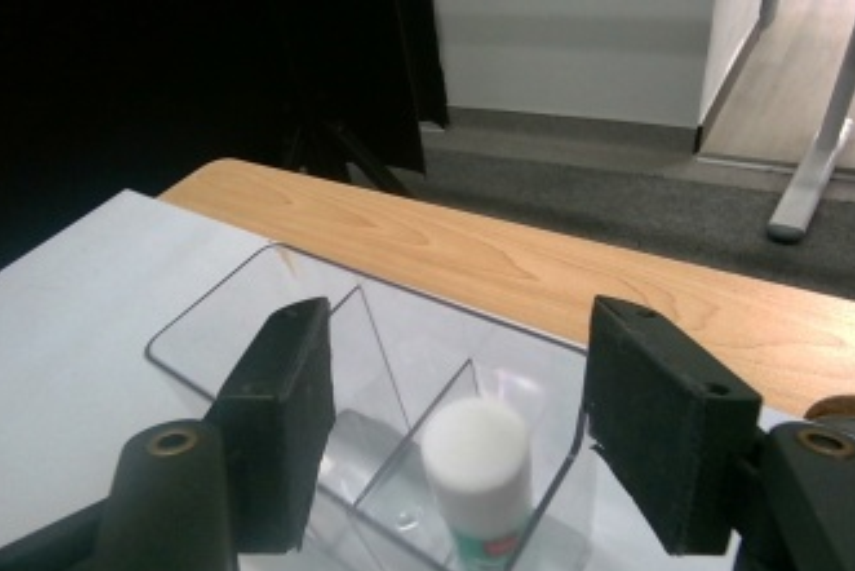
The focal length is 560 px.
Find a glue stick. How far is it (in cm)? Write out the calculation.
Pixel: (476, 432)
Edges: (431, 490), (529, 485)
Size in pixels = √((529 − 431)² + (490 − 485)²) = 98 px
Real size ≈ 2.3 cm
Depth = focal length × real size ÷ size in pixels = 560 × 2.3 ÷ 98 = 13.1 cm
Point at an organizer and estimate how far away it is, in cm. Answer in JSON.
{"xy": [424, 355], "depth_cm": 21.3}
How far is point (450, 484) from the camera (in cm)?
12.9
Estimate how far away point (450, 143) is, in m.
1.727
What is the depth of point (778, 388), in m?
0.256
